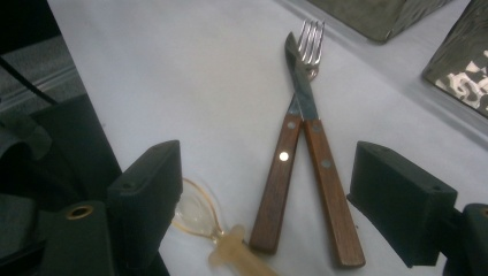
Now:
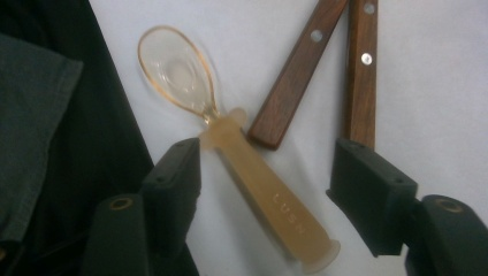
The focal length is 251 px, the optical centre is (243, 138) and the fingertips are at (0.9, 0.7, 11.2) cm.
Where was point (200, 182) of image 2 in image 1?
out of view
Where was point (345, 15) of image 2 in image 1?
[302, 137]
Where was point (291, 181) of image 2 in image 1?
out of view
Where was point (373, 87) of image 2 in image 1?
[338, 183]
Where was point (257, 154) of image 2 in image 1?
[261, 262]
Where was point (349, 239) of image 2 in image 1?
out of view
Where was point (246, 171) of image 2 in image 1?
out of view
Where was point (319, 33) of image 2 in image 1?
[285, 154]
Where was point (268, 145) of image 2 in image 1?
[267, 250]
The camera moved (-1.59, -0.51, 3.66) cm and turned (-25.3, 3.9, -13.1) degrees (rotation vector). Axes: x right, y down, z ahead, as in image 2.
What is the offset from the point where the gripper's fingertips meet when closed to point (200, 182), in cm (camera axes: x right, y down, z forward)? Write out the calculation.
Match in image 1: out of view, so can't triangulate
Depth by eye ≈ 11.7 cm
Right of the camera = (x − centre x) × depth ÷ focal length = (200 − 243) × 11.7 ÷ 251 = -2.0 cm
Down from the camera = (y − centre y) × depth ÷ focal length = (182 − 138) × 11.7 ÷ 251 = 2.1 cm
Offset = (right, down, depth) − fingertips = (-2.0, 2.1, 11.7) − (0.9, 0.7, 11.2) = (-2.9, 1.4, 0.5) cm
Between the fingers? maybe
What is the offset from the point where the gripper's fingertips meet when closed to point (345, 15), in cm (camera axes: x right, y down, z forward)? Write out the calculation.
Match in image 1: (302, 137)
Lens distortion: small
With the camera's turn undone = (302, 137) rotated by (25.3, -3.9, 13.1) degrees = (301, 33)
Parallax in x = 301 − 345 = -44 px
Pixels from centre = 301 − 243 = 58 px
Depth = (focal length × move right − pixels from centre × move ahead) ÷ parallax = (251 × (-1.59) − 58 × 3.66) ÷ (-44) = (-399.09 − 212.28) ÷ (-44) = -611.37 ÷ (-44) = 13.9 cm
Right of the camera = (x − centre x) × depth ÷ focal length = (345 − 243) × 13.9 ÷ 251 = 5.6 cm
Down from the camera = (y − centre y) × depth ÷ focal length = (15 − 138) × 13.9 ÷ 251 = -6.8 cm
Offset = (right, down, depth) − fingertips = (5.6, -6.8, 13.9) − (0.9, 0.7, 11.2) = (4.7, -7.5, 2.7) cm
Between the fingers? no
